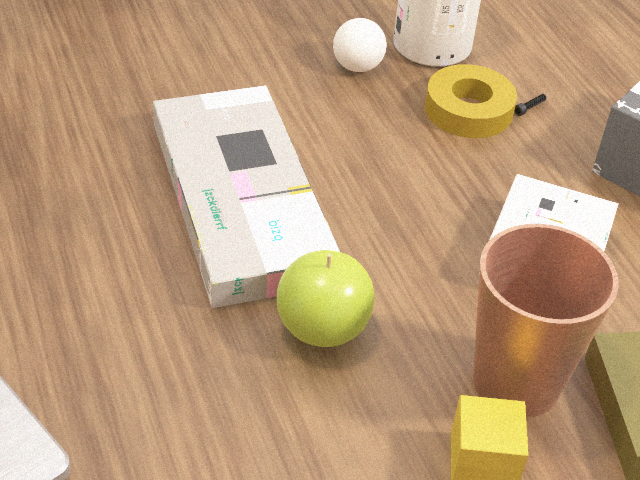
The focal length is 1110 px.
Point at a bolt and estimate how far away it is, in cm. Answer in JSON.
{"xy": [529, 104], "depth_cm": 87.4}
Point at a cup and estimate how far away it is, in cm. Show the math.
Location: (542, 288)
Endpoints: (478, 289), (588, 344)
Apparent size = sqrt((588 - 478)^2 + (344 - 289)^2) = 123 px
Actual size: about 6.7 cm
Distance = focal length * actual size / apparent size = 1110 * 6.7 / 123 = 60.5 cm
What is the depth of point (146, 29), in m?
0.928
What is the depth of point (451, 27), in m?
0.882
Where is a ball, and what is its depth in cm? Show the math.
Location: (359, 45)
Endpoints: (359, 18), (359, 71)
Apparent size = 71 - 18 = 53 px
Actual size: about 4.1 cm
Distance = focal length * actual size / apparent size = 1110 * 4.1 / 53 = 85.9 cm
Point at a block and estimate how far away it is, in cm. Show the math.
Location: (488, 439)
Endpoints: (451, 437), (526, 437)
Apparent size = 526 - 451 = 75 px
Actual size: about 4.4 cm
Distance = focal length * actual size / apparent size = 1110 * 4.4 / 75 = 65.1 cm
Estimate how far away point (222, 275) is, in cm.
69.9
